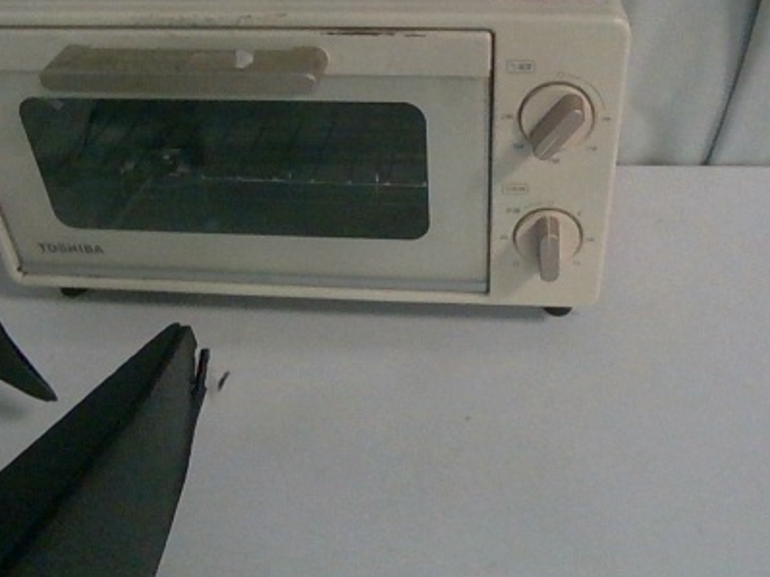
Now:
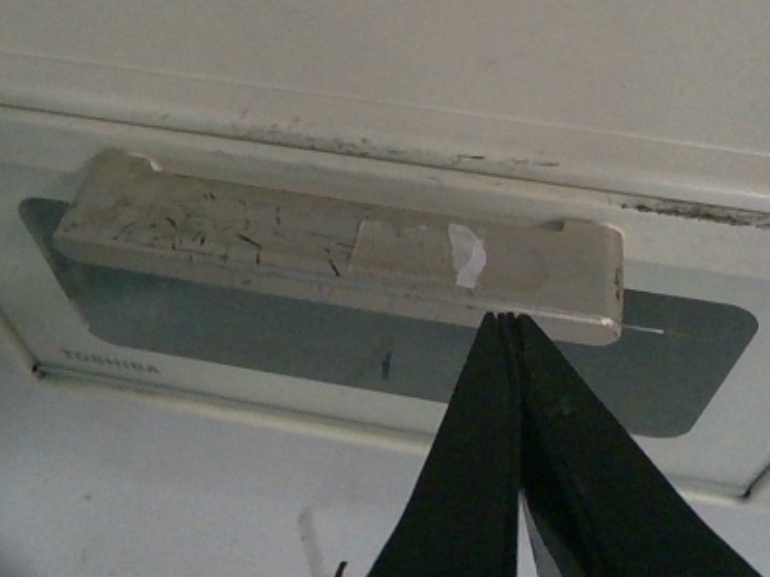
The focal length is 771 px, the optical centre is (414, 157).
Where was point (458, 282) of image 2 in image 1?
[236, 66]
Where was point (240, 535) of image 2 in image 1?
hidden
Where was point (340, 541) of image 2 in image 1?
[227, 362]
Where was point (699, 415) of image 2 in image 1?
[428, 213]
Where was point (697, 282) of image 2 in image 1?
[379, 86]
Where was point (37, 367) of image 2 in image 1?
[21, 267]
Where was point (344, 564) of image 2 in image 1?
[228, 373]
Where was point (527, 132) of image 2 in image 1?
[275, 7]
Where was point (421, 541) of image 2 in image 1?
on the gripper
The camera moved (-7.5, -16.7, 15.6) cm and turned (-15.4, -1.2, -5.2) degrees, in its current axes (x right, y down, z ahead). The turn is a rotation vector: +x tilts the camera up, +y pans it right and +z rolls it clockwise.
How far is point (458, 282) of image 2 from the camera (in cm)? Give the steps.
Same point in image 1: (236, 66)
Lens distortion: small
With the camera's turn undone = (236, 66) rotated by (15.4, 1.2, 5.2) degrees = (260, -172)
Parallax in y = -172 - 282 = -454 px
Pixels from centre = -172 - 157 = -329 px
Depth = (focal length * move down - pixels from centre * move ahead) / parallax = (771 * (-16.7) - (-329) * 15.6) / (-454) = (-12875.7 - (-5132.4)) / (-454) = -7743.3 / (-454) = 17.1 cm
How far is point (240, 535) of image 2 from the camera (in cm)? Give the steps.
Same point in image 1: hidden, so can't triangulate
Depth by eye ≈ 30.7 cm
